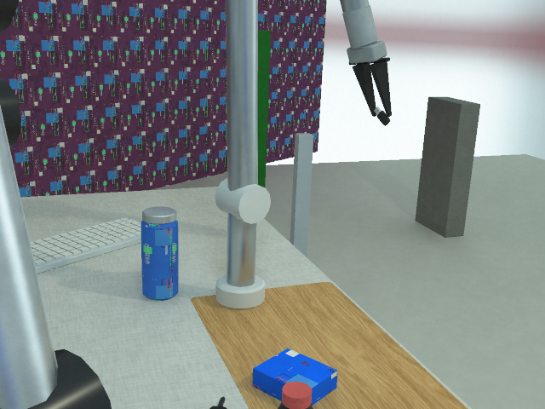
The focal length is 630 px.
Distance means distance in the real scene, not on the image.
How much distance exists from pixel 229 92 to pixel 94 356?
432 mm

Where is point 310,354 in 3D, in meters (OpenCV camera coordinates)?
(0.055, 0.217, 0.916)

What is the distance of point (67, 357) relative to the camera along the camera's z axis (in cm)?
49.8

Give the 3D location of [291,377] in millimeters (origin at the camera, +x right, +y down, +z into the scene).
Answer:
(24, 221, 802)

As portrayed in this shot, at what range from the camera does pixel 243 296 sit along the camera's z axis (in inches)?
40.81

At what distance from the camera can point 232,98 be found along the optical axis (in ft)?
3.16

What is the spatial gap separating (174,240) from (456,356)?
1.80 metres

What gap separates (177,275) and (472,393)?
157.8 centimetres

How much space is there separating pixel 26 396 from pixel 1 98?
0.44 meters

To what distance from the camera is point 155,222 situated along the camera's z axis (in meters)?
1.03

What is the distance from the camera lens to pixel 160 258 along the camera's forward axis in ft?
3.42

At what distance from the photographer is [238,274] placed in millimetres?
1044

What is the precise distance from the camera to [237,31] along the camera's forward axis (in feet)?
3.05

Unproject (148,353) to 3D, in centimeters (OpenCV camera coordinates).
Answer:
(-17.7, 21.2, 90.6)

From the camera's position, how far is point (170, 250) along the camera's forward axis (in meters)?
1.05

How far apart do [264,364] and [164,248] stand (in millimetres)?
301

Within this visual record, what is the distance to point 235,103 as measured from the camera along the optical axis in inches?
37.89
